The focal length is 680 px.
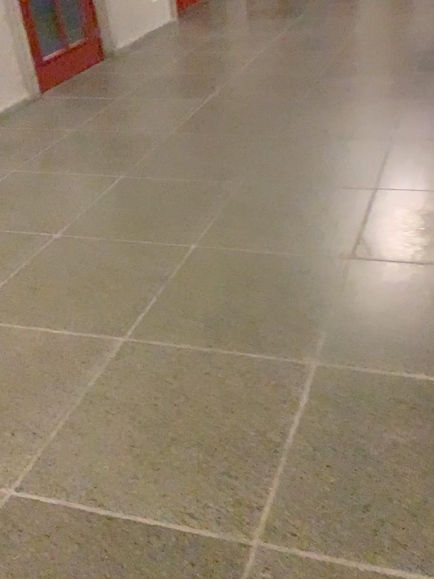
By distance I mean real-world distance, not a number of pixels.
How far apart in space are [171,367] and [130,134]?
238 cm

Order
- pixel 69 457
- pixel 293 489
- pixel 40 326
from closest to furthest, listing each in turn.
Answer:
pixel 293 489, pixel 69 457, pixel 40 326

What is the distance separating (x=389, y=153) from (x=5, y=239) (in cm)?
200

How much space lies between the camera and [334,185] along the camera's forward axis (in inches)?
130

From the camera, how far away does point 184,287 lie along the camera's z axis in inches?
105

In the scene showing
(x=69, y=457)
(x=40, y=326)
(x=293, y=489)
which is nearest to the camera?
(x=293, y=489)

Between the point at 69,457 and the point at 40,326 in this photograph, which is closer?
the point at 69,457

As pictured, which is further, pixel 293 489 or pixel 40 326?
pixel 40 326

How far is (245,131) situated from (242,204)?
1009mm

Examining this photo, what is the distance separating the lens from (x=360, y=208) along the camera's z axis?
3.07 metres

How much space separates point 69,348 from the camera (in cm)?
243

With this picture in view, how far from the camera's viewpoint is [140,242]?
304cm

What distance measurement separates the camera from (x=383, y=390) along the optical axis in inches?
80.8

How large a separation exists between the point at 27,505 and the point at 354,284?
53.5 inches

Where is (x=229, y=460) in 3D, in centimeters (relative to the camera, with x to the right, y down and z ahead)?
(3, 46, 190)

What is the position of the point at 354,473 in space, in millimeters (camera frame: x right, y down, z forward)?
(359, 479, 1808)

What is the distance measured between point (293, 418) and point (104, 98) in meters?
3.58

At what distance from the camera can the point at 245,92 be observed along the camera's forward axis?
15.5 ft

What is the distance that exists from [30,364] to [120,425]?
490mm

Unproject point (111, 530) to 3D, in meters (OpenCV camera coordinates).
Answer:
(-0.26, 0.60, 1.76)

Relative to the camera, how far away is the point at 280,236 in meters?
2.94

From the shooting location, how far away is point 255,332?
7.81 ft
